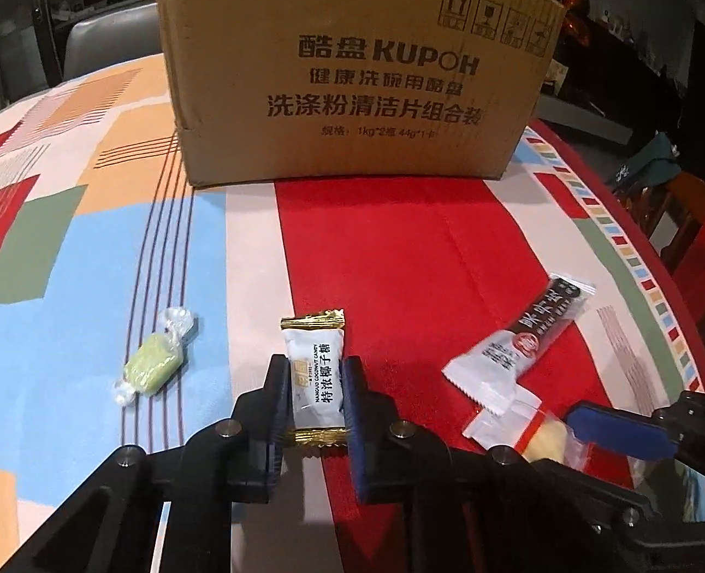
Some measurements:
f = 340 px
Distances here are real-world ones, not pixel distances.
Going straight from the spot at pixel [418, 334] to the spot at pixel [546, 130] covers 35.5 centimetres.
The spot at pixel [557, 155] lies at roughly 30.5 centimetres from the camera.
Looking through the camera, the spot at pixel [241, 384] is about 12.6 centimetres away.
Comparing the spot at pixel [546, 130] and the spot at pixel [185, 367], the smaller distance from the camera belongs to the spot at pixel [185, 367].
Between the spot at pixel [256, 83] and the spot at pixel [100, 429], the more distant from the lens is the spot at pixel [256, 83].
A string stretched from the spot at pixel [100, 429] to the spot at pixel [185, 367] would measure 4.9 centimetres.
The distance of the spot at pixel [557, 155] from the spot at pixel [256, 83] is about 32.6 centimetres.
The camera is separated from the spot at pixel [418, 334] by 15.1 centimetres.
